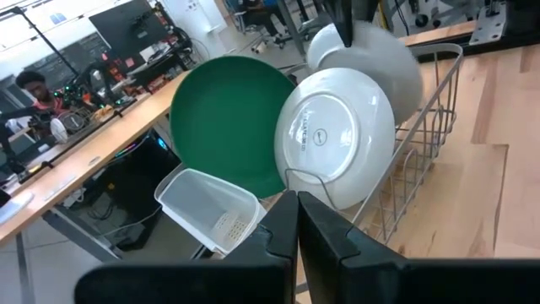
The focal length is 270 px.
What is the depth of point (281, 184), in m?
0.497
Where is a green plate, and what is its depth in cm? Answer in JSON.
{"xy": [233, 92], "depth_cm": 49.4}
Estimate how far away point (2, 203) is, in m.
1.485
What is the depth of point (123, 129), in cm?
177.8
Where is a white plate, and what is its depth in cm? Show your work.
Position in the image: (377, 55)
Edges: (319, 31), (422, 96)
Apparent size = sqrt((422 - 319)^2 + (96 - 31)^2) = 122 px
True size: about 18.0 cm
Distance = focal length * true size / apparent size = 270 * 18.0 / 122 = 39.8 cm
